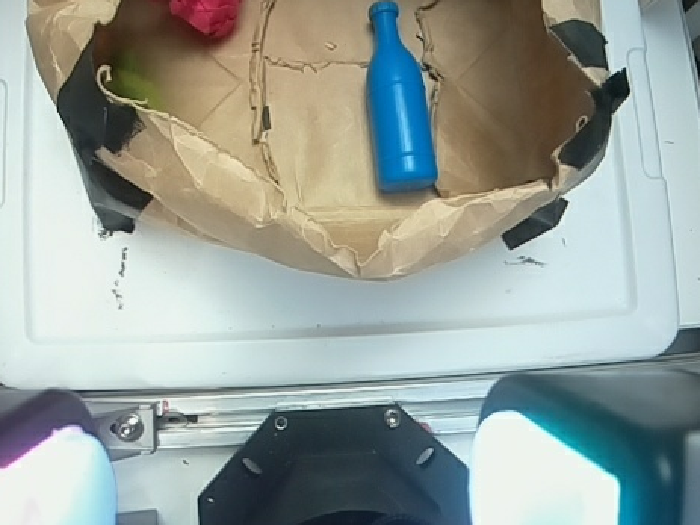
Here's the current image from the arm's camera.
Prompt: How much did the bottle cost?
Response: I can't tell from the photo.

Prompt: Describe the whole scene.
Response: An open brown paper bag with black tape on its sides sits on a white plastic surface. Inside it are a blue bottle, a crinkled pinkish-red object and something green. Parts of a gripper and a metal rail are visible along the bottom.

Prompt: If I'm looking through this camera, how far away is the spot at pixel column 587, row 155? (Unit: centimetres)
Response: 18.5 cm

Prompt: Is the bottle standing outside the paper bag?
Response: No, the bottle is inside the paper bag.

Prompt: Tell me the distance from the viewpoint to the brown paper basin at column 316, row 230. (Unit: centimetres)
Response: 16.3 cm

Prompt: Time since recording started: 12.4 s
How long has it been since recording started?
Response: 12.4 seconds.

